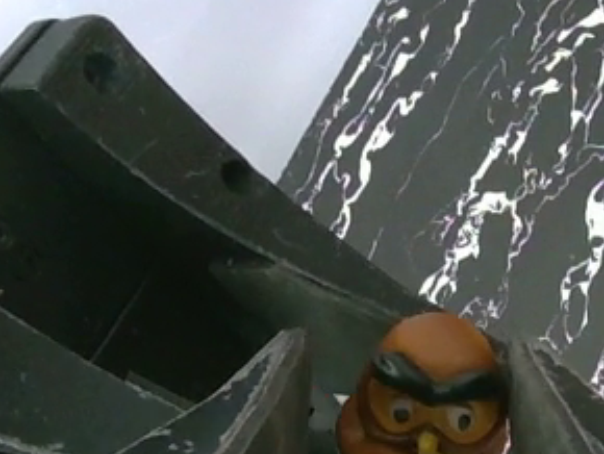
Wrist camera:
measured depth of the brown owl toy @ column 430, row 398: 133 mm.
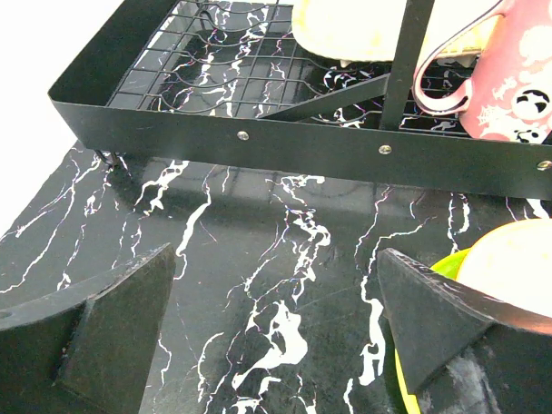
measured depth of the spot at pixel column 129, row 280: 105 mm.
